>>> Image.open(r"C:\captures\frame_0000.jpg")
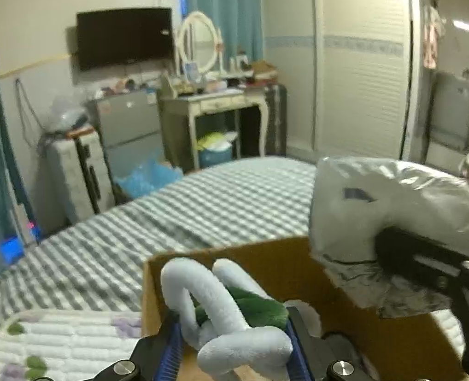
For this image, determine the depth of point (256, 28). 240.8 cm
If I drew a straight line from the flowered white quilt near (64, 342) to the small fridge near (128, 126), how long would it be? 154.8 cm
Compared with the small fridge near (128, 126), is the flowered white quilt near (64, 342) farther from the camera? no
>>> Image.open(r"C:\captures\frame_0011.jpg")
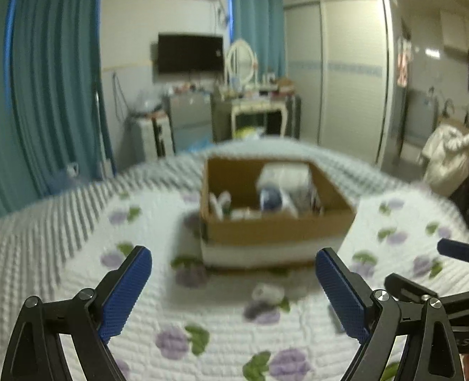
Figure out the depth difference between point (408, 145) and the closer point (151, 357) 217.6 cm
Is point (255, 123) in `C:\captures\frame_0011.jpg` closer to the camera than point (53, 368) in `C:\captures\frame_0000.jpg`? no
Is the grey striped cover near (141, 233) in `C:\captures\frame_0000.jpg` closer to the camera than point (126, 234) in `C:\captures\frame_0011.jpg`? no
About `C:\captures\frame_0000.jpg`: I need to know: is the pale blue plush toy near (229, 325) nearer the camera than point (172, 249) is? yes
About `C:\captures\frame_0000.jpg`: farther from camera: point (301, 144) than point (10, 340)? yes
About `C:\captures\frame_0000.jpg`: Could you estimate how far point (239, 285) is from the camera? 11.7 cm
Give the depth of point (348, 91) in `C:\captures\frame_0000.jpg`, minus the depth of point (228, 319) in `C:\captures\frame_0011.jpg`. 184.4 cm
